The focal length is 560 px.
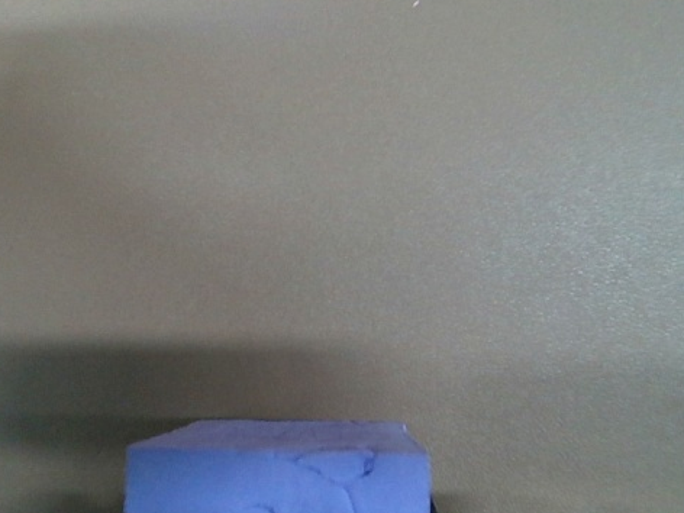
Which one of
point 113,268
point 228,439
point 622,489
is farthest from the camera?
point 113,268

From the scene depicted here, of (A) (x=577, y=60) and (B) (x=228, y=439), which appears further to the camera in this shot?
(A) (x=577, y=60)

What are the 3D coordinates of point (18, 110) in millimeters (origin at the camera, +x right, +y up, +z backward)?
(-108, 49, -186)

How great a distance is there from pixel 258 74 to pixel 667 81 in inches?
4.86

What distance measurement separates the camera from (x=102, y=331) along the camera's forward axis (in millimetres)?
177

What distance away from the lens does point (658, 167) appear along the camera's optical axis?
6.55 inches

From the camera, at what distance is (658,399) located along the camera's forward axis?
0.523 feet

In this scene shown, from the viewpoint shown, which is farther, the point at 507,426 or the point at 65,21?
the point at 65,21

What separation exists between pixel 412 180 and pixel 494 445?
0.271ft

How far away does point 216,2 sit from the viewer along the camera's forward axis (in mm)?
184

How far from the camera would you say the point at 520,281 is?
0.546 ft

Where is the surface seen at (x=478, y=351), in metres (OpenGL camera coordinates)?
(0.040, -0.028, -0.166)

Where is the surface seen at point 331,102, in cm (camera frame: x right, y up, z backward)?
(-0.4, 4.8, -17.8)

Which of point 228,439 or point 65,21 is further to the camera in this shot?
point 65,21

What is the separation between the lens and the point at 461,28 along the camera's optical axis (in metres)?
0.176

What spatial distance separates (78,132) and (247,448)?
0.425 feet

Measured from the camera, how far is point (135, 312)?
0.579ft

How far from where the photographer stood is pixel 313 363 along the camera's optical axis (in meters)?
0.170

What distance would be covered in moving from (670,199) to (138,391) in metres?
0.171

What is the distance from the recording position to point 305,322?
0.562 feet

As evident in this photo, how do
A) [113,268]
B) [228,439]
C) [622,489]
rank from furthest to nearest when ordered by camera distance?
1. [113,268]
2. [622,489]
3. [228,439]

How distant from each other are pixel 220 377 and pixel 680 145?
15.4 cm
